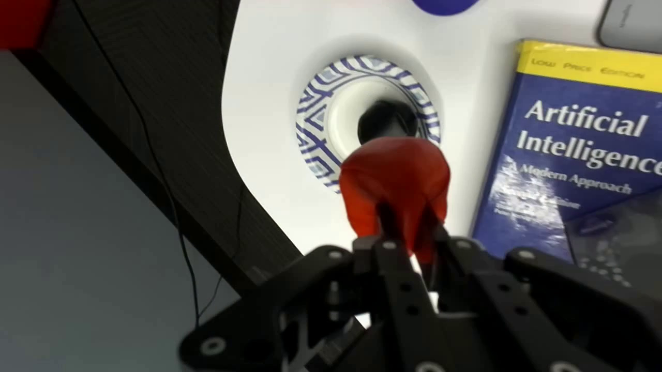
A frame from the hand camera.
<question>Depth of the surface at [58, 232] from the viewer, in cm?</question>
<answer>128 centimetres or so.</answer>
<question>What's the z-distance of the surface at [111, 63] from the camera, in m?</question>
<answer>Roughly 1.50 metres from the viewpoint.</answer>
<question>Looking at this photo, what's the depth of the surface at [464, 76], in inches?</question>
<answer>14 inches or so.</answer>
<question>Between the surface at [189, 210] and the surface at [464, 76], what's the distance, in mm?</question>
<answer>1554 millimetres</answer>
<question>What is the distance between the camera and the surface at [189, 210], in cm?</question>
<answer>Close to 169 centimetres.</answer>
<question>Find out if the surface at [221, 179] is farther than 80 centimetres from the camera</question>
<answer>yes</answer>
